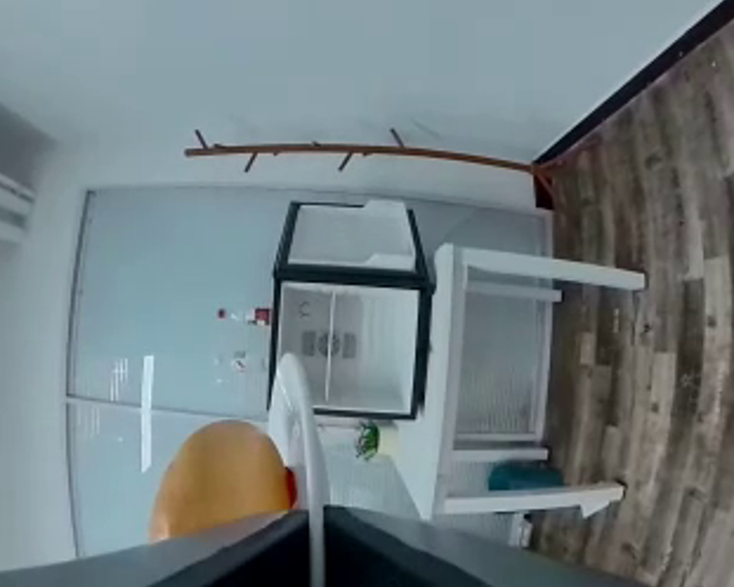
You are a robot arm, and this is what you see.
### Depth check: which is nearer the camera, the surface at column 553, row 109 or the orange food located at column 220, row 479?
The orange food located at column 220, row 479 is closer to the camera.

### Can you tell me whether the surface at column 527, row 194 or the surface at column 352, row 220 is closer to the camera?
That's the surface at column 352, row 220.

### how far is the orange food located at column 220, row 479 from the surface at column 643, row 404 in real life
Looks like 1.37 m.

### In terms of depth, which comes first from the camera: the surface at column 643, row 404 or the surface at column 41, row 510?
That would be the surface at column 643, row 404.

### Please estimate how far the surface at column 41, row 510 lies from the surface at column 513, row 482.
~2.36 m

